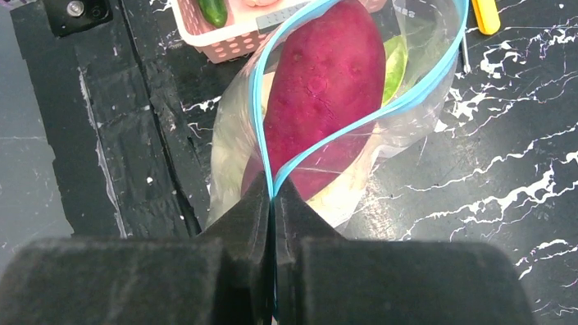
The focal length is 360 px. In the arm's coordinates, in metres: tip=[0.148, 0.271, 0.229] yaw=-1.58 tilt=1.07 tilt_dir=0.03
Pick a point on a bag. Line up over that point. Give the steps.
Bag: at (347, 72)
Where the gripper would land: (287, 191)
Offset right in the image ~ 0.032 m
Offset up in the image ~ 0.042 m
Image right, in the arm's axes = (cos(yaw), sin(yaw)) = (cos(-1.58), sin(-1.58)) = (-0.009, -1.000)
Image up, in the arm's axes = (-sin(yaw), cos(yaw)) = (1.000, -0.009)
Move = offset right * image right + offset up * image up = 0.032 * (-0.009, -1.000) + 0.042 * (1.000, -0.009) = (0.042, -0.032) m
Target = tip + move = (0.148, 0.271) + (0.042, -0.032) = (0.190, 0.239) m
Distance to move = sqrt(0.042**2 + (-0.032)**2) = 0.053 m
Lined up before the move (within 0.02 m)? 0.053 >= 0.02, so no
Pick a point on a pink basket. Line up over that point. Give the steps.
Pink basket: at (229, 42)
Where the gripper would land: (287, 191)
Offset right in the image ~ -0.047 m
Offset up in the image ~ 0.127 m
Image right, in the arm's axes = (cos(yaw), sin(yaw)) = (cos(-1.58), sin(-1.58)) = (-0.009, -1.000)
Image up, in the arm's axes = (-sin(yaw), cos(yaw)) = (1.000, -0.009)
Move = offset right * image right + offset up * image up = -0.047 * (-0.009, -1.000) + 0.127 * (1.000, -0.009) = (0.127, 0.046) m
Target = tip + move = (0.148, 0.271) + (0.127, 0.046) = (0.275, 0.317) m
Distance to move = sqrt(0.127**2 + 0.046**2) = 0.135 m
Lined up before the move (within 0.02 m)? 0.135 >= 0.02, so no
